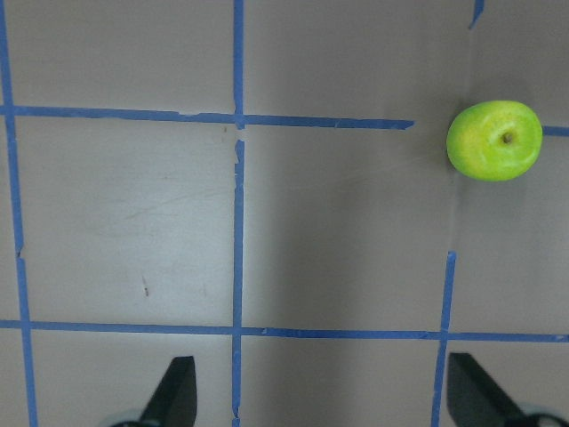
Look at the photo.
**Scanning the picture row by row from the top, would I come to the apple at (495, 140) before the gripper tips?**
Yes.

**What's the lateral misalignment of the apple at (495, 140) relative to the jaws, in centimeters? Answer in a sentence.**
To line the gripper up with the apple at (495, 140), it needs to move 18.2 centimeters to the right.

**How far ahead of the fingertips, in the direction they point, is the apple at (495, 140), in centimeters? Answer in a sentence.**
The forward distance from the fingertips along the gripper's axis to the apple at (495, 140) is 23.4 centimeters.

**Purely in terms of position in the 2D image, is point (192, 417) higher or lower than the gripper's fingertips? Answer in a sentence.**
In the 2D image, point (192, 417) appears lower than the gripper's fingertips.

